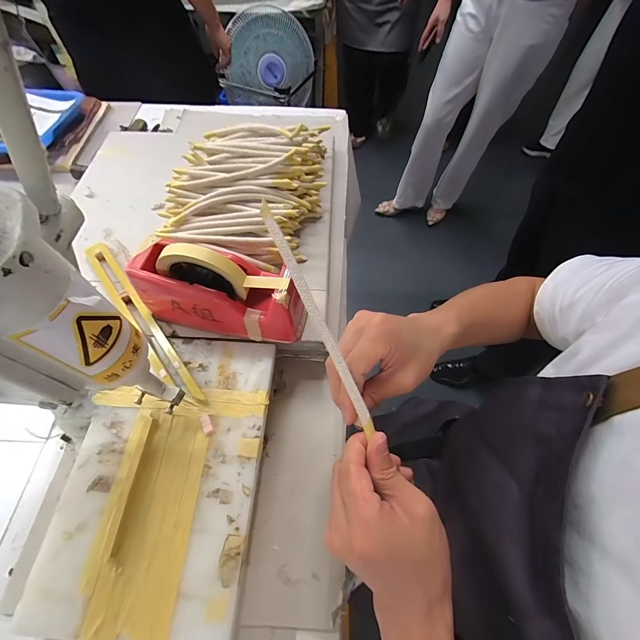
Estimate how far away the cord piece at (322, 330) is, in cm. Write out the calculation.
Edges: (262, 202), (373, 435)
Real size: about 20.4 cm
Apparent size = sqrt((373 - 262)^2 + (435 - 202)^2) = 258 px
Focal length: about 330 px
Depth = focal length * real size / apparent size = 330 * 20.4 / 258 = 26.1 cm
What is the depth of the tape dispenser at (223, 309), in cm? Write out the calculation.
Edges: (126, 270), (306, 314)
Real size: about 22.6 cm
Apparent size = sqrt((306 - 126)^2 + (314 - 270)^2) = 185 px
Depth = focal length * real size / apparent size = 330 * 22.6 / 185 = 40.3 cm
